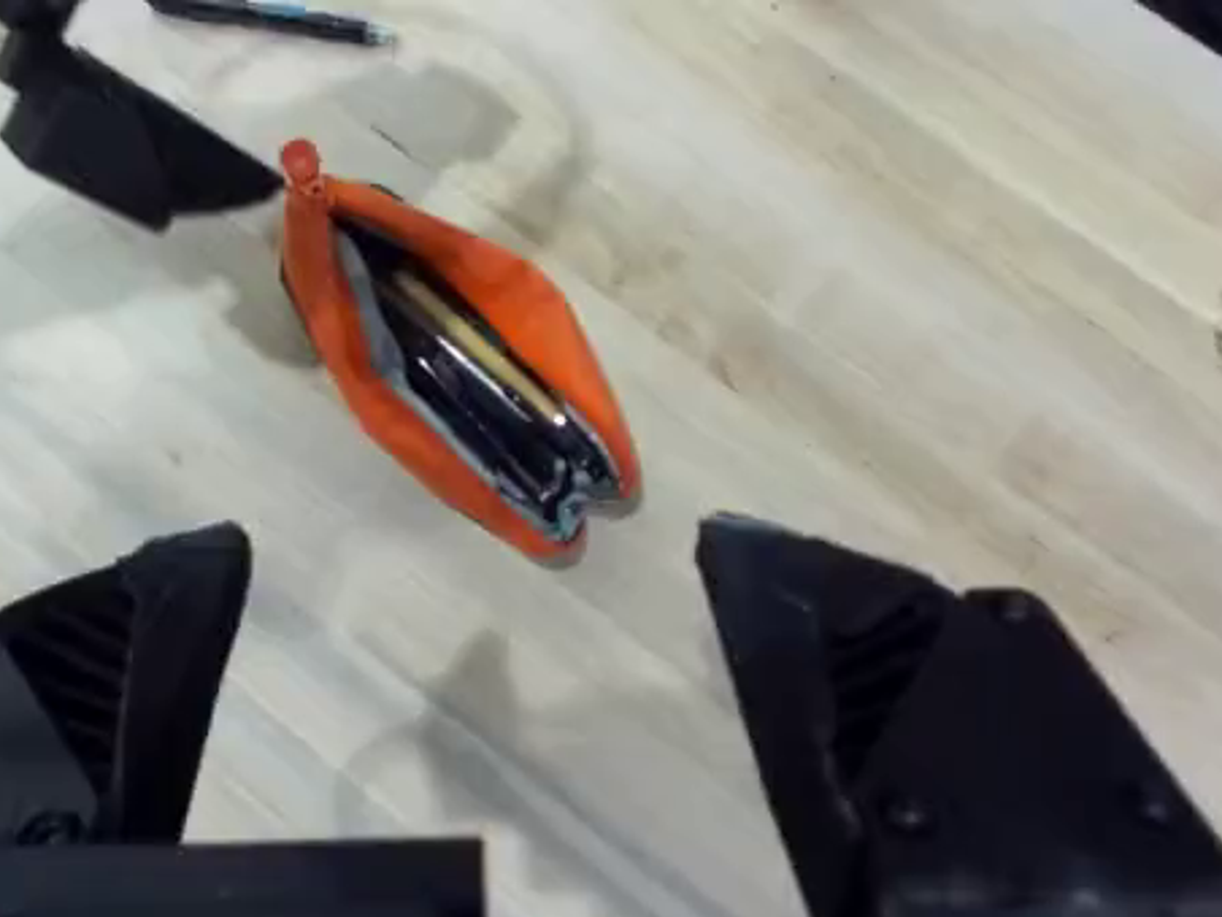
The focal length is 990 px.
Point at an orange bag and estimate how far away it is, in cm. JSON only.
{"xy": [477, 271], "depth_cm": 45.6}
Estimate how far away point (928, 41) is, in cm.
54.8
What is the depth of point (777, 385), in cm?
52.4
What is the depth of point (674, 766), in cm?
50.0
